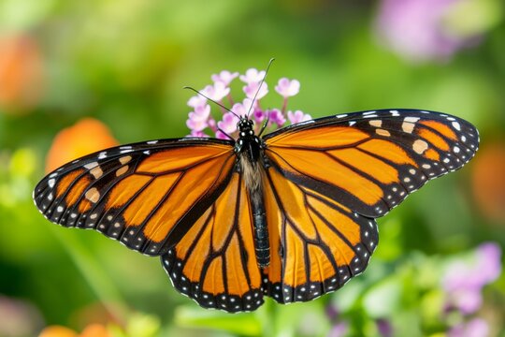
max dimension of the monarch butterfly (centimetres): 9.2
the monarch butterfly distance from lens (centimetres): 27.1
